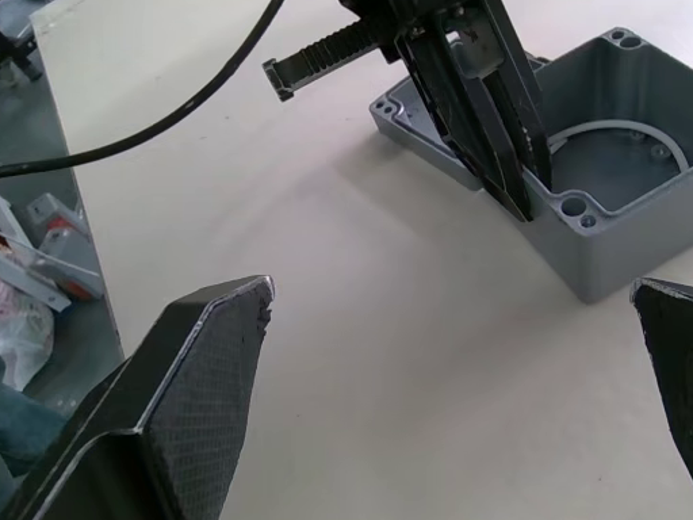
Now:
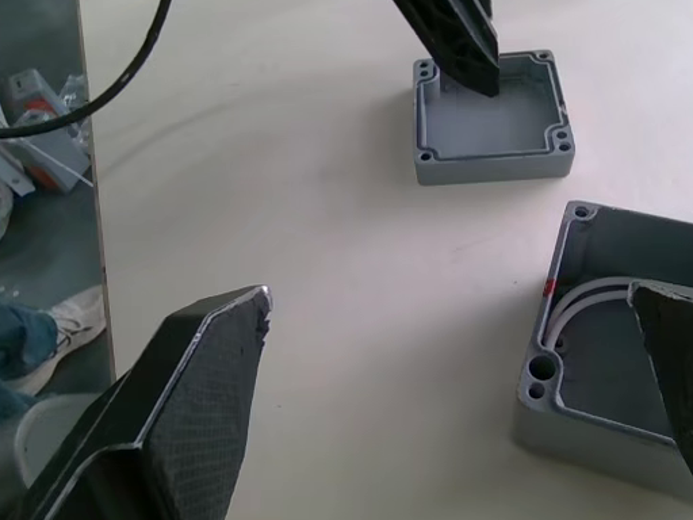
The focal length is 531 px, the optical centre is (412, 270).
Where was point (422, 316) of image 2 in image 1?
[417, 292]
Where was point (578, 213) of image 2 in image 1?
moved
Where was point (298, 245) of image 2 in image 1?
[289, 261]
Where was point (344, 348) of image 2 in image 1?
[349, 341]
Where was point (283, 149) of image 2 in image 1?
[259, 180]
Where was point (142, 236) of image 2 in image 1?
[147, 291]
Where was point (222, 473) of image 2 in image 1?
on the gripper
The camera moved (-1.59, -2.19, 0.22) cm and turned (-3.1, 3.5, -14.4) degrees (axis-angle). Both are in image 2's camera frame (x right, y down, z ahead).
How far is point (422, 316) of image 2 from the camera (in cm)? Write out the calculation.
Same point in image 1: (417, 292)
Lens distortion: small
With the camera's turn undone = (417, 292) rotated by (3.1, -3.5, 14.4) degrees = (383, 260)
Parallax in y = 260 - 316 = -56 px
Pixels from centre = 260 - 270 = -10 px
Depth = (focal length * move down - pixels from centre * move ahead) / parallax = (531 * (-2.19) - (-10) * 0.22) / (-56) = (-1162.89 - (-2.2)) / (-56) = -1160.69 / (-56) = 20.7 cm
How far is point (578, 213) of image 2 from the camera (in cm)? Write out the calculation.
Same point in image 1: it moved, so can't triangulate
Depth ≈ 17.9 cm
